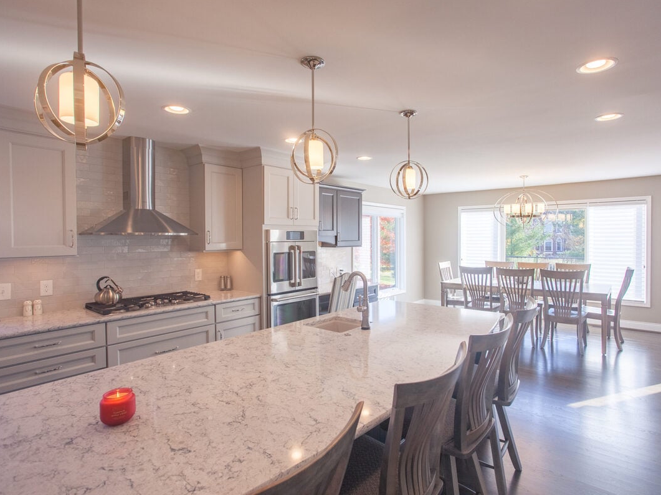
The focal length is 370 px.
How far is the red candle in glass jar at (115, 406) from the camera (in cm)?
113.6
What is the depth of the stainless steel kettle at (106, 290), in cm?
307.8
